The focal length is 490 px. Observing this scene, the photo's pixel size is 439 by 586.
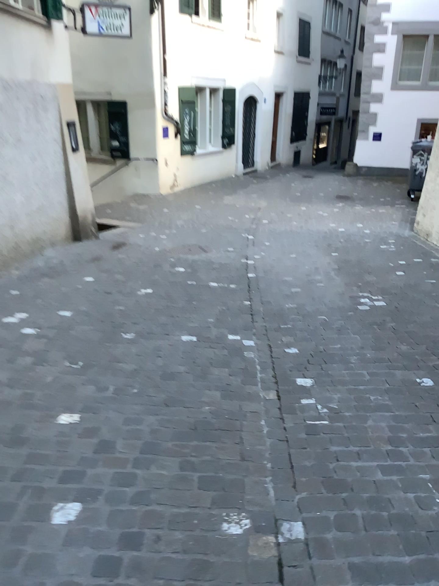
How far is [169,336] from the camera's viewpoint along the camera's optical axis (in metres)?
3.55

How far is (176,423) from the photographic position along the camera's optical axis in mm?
2383

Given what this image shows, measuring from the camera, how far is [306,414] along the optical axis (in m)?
2.50

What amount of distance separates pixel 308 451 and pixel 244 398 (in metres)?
0.58

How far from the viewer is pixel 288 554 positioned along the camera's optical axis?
1.60 metres

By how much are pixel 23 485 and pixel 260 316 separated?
2536mm

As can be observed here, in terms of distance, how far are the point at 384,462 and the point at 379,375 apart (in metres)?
0.93

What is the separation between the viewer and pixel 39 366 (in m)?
2.91

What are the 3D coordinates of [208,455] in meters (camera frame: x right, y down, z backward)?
(-0.05, 0.74, -2.13)

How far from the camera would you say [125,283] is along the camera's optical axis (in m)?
4.86

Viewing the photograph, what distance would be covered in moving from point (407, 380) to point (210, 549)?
175 cm

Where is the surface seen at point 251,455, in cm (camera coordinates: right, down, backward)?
(15, 75, -214)

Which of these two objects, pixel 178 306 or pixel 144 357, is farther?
pixel 178 306

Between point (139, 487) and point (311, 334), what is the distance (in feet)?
6.78

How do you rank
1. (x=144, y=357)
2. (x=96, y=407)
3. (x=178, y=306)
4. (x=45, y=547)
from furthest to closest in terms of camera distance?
(x=178, y=306)
(x=144, y=357)
(x=96, y=407)
(x=45, y=547)

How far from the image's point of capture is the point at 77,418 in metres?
2.36

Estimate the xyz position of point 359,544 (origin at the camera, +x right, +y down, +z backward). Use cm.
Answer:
(47, 87, -164)

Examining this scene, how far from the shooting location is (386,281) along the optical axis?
4988mm

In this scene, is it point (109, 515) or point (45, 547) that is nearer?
point (45, 547)

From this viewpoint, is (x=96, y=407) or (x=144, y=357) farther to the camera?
(x=144, y=357)

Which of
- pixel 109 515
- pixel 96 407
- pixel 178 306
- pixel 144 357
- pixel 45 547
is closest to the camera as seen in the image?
pixel 45 547

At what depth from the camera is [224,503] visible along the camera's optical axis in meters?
1.83

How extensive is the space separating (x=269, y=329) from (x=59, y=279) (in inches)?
93.8
